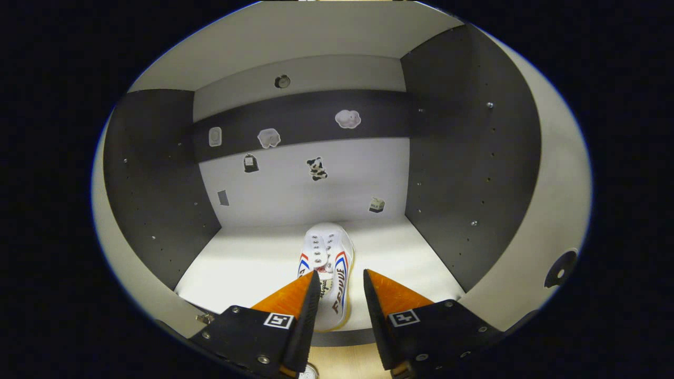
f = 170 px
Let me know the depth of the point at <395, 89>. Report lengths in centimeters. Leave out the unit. 27
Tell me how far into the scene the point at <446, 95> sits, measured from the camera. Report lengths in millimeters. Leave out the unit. 155
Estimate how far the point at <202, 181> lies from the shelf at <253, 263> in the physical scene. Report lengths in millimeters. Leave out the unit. 259
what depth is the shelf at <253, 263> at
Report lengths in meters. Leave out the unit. 0.26
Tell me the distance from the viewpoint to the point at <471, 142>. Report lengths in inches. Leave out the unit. 6
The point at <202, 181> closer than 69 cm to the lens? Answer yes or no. yes
